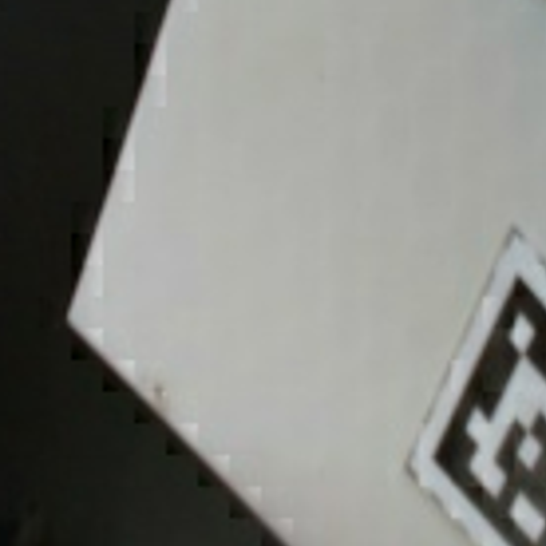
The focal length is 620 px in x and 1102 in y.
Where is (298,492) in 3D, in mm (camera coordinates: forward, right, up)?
(91, 4, -18)

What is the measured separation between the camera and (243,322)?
0.286 ft

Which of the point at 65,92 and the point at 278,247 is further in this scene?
the point at 65,92

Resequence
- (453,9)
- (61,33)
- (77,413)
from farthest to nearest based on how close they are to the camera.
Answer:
(77,413)
(61,33)
(453,9)

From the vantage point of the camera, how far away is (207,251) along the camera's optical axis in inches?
3.37

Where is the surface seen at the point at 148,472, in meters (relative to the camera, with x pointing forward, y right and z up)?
(0.341, -0.065, -0.059)

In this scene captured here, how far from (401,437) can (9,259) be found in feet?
0.879

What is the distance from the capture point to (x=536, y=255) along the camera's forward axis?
0.267ft

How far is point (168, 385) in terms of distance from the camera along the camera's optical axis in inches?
3.54

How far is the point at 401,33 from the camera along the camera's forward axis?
0.255 feet

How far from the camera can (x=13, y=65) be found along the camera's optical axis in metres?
0.283

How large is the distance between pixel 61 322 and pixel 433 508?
263 mm

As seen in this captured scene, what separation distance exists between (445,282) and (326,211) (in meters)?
0.017

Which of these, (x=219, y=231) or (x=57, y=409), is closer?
(x=219, y=231)

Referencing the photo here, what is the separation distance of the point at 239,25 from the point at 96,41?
20.9 cm

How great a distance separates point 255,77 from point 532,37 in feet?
0.116

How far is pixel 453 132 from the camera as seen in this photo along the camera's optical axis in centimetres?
7.9

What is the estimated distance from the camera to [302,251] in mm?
84

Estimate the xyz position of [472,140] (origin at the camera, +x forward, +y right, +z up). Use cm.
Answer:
(7.9, 2.6, 1.0)

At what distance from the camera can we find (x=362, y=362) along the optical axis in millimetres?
87

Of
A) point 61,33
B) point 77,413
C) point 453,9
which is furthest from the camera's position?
point 77,413

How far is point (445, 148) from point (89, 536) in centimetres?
32.2
